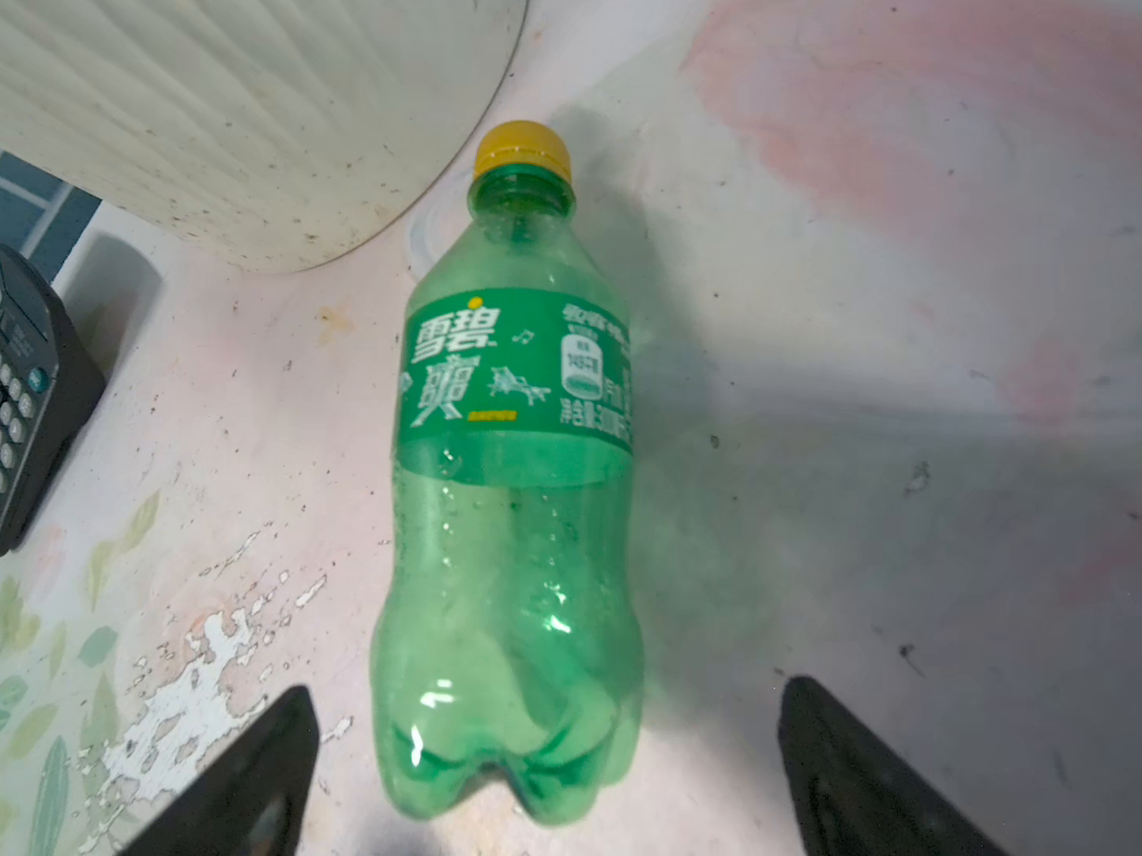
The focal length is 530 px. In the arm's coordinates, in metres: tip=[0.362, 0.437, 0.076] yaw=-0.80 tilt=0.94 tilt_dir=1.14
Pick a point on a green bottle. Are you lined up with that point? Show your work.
Green bottle: at (510, 483)
Going straight down, the gripper lands at: (559, 704)
Error right in the picture ≈ -0.006 m
Error up in the picture ≈ 0.038 m
Picture right, in the arm's axes = (cos(yaw), sin(yaw)) = (cos(-0.80), sin(-0.80)) = (0.697, -0.717)
Picture up, in the arm's axes = (-sin(yaw), cos(yaw)) = (0.717, 0.697)
Move = error right · picture right + error up · picture up = -0.006 · (0.697, -0.717) + 0.038 · (0.717, 0.697) = (0.023, 0.031) m
Goal = tip + move = (0.362, 0.437) + (0.023, 0.031) = (0.385, 0.468) m
Distance to move = √(0.023² + 0.031²) = 0.039 m
Lined up (within 0.02 m)? 0.039 ≥ 0.02, so no
